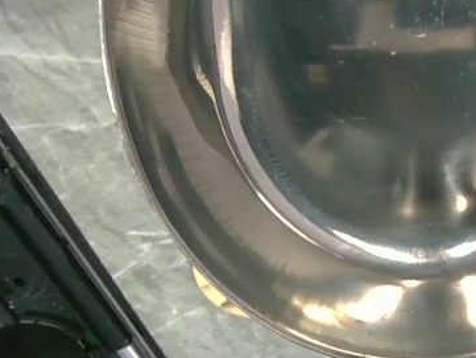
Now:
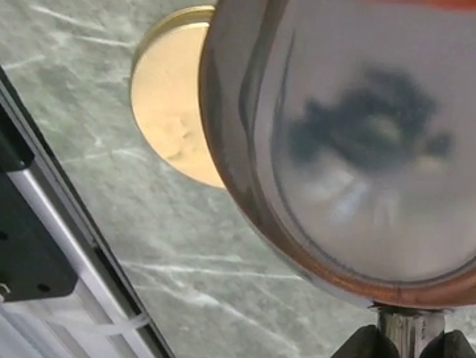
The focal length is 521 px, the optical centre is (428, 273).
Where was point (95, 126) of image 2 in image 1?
[171, 299]
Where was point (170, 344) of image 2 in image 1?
out of view
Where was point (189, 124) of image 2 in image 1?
hidden
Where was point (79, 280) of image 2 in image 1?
out of view
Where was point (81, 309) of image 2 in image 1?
out of view
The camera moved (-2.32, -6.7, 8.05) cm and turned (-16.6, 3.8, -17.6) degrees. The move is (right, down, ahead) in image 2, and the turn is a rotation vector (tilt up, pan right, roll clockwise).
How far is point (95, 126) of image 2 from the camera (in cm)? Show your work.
In image 1: (171, 299)
Lens distortion: small
Without the rotation = (171, 299) rotated by (16.6, -3.8, 17.6) degrees = (141, 53)
Parallax in y = 53 - 126 = -73 px
Pixels from centre = 53 - 273 = -220 px
Depth = (focal length * move down - pixels from centre * move ahead) / parallax = (521 * (-6.7) - (-220) * 8.05) / (-73) = (-3490.7 - (-1771)) / (-73) = -1719.7 / (-73) = 23.6 cm
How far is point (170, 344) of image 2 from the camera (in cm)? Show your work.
In image 1: out of view, so can't triangulate
Depth by eye ~ 36.1 cm
